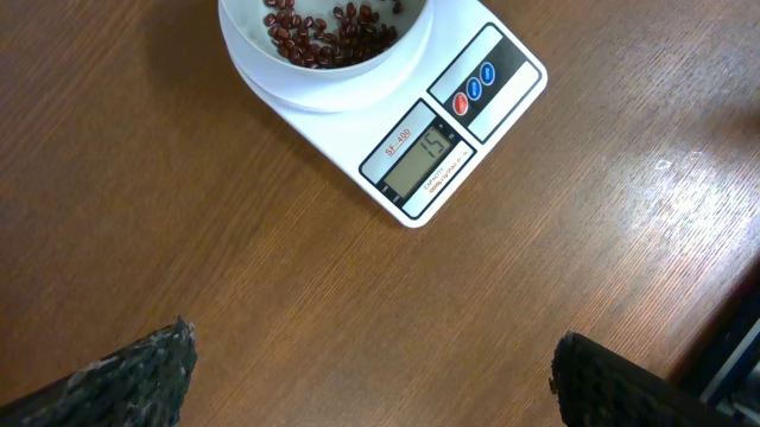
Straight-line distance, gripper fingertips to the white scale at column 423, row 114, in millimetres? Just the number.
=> 206
